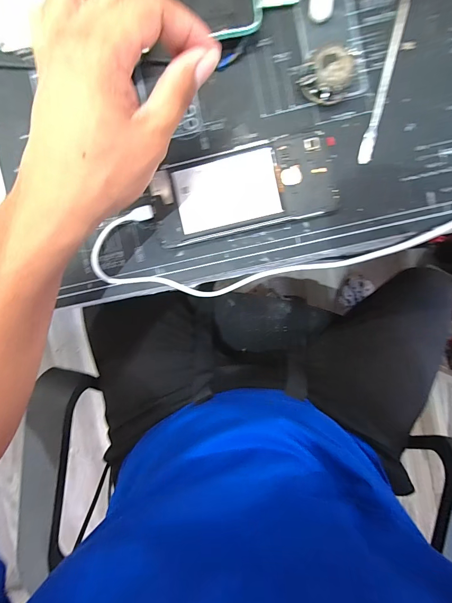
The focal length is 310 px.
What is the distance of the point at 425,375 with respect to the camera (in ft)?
1.589

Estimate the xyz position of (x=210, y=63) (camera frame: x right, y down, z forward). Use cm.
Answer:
(-1.0, -14.5, 19.2)

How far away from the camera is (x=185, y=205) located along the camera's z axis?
27.4cm

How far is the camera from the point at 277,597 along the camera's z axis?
17.7 cm

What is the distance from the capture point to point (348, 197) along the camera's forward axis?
0.892 feet

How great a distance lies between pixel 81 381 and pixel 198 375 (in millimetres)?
168

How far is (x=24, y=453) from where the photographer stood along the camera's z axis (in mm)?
407

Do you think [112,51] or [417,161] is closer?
[112,51]

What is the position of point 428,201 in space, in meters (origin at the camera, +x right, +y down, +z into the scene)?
(0.176, -0.086, 0.271)

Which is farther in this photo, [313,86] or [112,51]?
[313,86]

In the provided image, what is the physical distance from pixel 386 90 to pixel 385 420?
39.1cm

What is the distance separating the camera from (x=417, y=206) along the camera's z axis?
272 millimetres

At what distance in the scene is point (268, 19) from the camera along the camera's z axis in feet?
0.873

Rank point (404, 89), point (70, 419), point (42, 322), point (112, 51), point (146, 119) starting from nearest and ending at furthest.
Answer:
point (112, 51)
point (146, 119)
point (42, 322)
point (404, 89)
point (70, 419)

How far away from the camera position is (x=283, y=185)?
26.9cm

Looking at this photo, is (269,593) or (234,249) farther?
(234,249)

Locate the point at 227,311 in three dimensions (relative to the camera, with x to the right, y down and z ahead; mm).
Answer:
(2, 18, 578)

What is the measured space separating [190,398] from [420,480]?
51.1cm

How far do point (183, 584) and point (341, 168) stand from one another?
0.315 m

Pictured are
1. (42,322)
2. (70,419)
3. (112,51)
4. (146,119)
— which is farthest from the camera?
(70,419)

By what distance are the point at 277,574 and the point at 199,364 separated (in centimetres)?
28.9

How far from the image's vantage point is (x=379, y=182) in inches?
10.71

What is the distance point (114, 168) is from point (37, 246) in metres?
0.065
